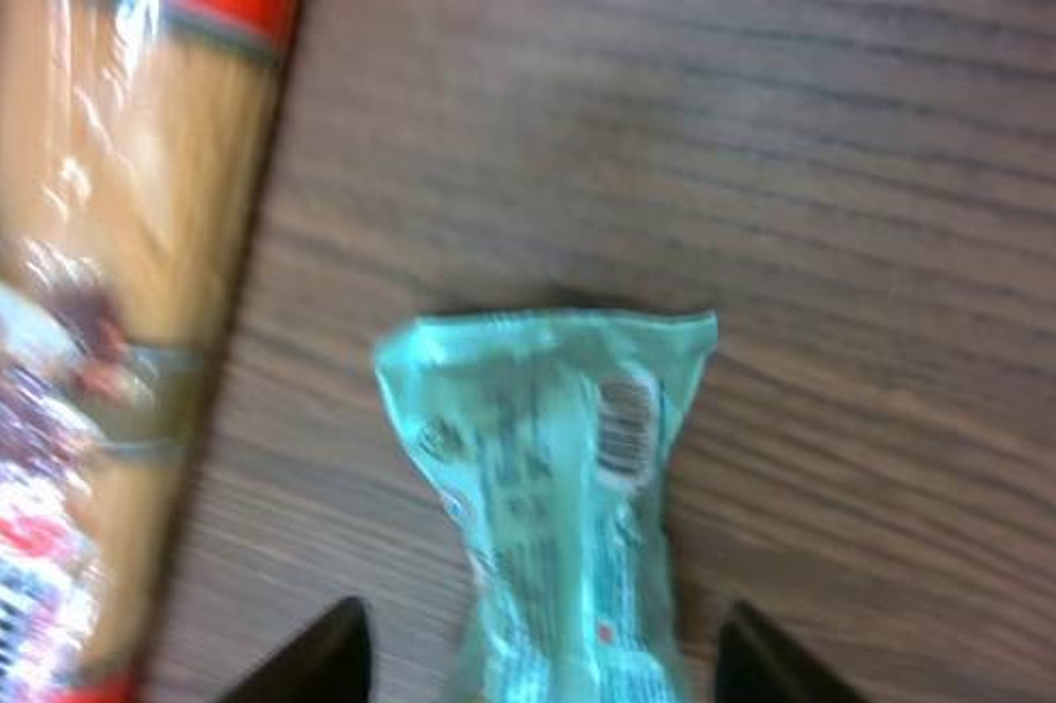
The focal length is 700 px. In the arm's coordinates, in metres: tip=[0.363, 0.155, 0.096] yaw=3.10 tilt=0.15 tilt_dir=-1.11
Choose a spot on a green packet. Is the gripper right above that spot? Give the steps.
Green packet: at (538, 397)
Going straight down, the gripper lands at: (562, 445)
Error right in the image: about -0.006 m
Error up in the image: about 0.011 m
Image right, in the arm's axes = (cos(yaw), sin(yaw)) = (cos(3.10), sin(3.10)) = (-0.999, 0.042)
Image up, in the arm's axes = (-sin(yaw), cos(yaw)) = (-0.042, -0.999)
Move = error right * image right + error up * image up = -0.006 * (-0.999, 0.042) + 0.011 * (-0.042, -0.999) = (0.006, -0.011) m
New position = tip + move = (0.363, 0.155) + (0.006, -0.011) = (0.369, 0.144) m
Length of the move = sqrt(0.006^2 + (-0.011)^2) = 0.013 m
Lined up (within 0.02 m)? 0.013 < 0.02, so yes
